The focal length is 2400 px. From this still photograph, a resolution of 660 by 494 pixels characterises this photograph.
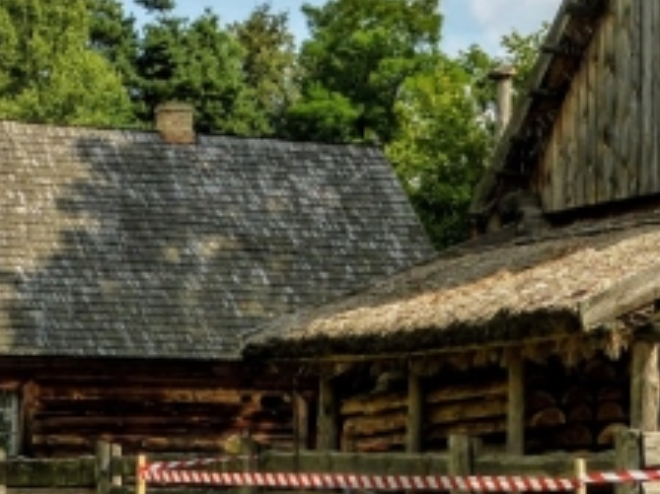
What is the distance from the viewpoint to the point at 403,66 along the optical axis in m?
64.4

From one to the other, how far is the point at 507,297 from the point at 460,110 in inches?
1347

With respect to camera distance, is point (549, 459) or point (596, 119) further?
point (596, 119)

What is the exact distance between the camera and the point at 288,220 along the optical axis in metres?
37.2

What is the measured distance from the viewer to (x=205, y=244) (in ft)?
118

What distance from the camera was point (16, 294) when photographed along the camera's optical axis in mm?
33703

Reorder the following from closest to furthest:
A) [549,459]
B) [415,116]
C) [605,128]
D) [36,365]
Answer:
1. [549,459]
2. [605,128]
3. [36,365]
4. [415,116]

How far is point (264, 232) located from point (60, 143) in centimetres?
353

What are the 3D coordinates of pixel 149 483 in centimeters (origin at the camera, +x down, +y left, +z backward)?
(224, 170, -2268)

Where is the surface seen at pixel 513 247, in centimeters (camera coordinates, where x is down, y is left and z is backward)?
(0, -178, -2318)

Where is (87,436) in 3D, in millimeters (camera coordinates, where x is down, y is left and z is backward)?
(2641, 3382, -33497)

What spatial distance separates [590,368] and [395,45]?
4543cm

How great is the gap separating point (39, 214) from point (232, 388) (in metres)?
3.99

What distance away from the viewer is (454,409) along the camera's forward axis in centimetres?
2234

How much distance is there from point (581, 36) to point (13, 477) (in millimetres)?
7222

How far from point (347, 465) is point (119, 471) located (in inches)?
105

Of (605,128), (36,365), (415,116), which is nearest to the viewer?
(605,128)

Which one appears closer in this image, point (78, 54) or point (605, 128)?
point (605, 128)

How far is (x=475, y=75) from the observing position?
5849 centimetres

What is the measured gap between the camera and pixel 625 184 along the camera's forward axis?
2321 centimetres

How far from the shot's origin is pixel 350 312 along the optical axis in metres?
22.1

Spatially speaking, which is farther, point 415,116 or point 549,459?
point 415,116

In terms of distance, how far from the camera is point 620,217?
75.7 feet
